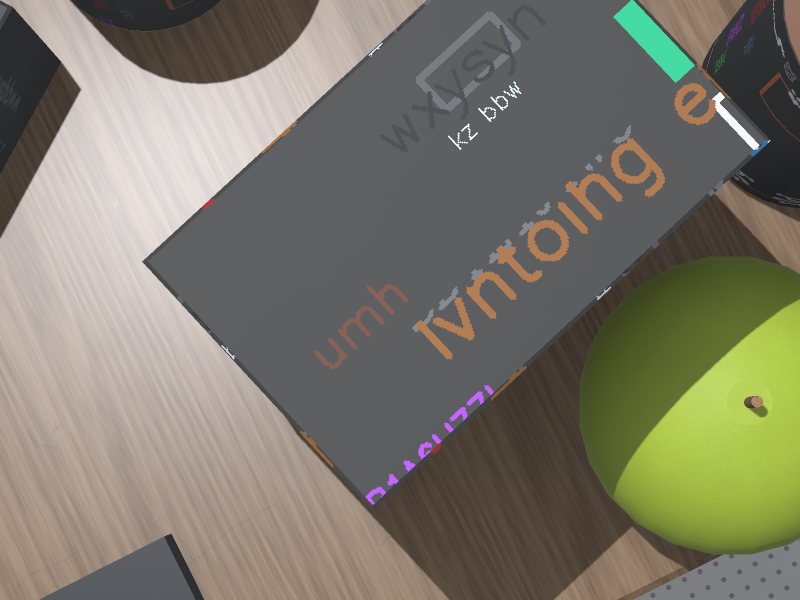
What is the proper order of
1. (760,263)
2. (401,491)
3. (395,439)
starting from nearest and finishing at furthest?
(395,439) → (760,263) → (401,491)

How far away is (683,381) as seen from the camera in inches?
19.08

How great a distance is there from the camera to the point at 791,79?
433 mm

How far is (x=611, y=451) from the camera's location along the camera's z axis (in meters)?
0.498

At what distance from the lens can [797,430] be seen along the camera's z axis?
48.3cm

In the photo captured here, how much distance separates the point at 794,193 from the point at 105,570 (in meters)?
0.187

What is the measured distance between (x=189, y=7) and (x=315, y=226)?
0.157 meters

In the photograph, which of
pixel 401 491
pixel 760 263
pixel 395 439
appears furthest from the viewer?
pixel 401 491

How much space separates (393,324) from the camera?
15.38 inches

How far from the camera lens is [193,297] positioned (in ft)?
1.283

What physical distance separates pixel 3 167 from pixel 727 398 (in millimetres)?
191

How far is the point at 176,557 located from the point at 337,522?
41mm

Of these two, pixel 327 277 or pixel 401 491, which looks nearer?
pixel 327 277

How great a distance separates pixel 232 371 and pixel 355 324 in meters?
0.160

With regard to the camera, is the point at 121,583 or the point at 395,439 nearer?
the point at 395,439

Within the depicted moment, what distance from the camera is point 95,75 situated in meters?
0.552

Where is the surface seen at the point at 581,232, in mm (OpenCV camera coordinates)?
(32, -12, 392)

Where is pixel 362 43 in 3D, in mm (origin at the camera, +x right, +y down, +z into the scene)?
(-9, -64, 552)

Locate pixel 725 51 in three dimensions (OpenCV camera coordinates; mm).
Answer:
(74, -56, 499)

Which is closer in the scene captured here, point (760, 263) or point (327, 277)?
point (327, 277)

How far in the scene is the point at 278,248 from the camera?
39.2 centimetres

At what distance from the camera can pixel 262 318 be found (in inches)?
15.38

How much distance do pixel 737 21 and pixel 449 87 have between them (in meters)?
0.119
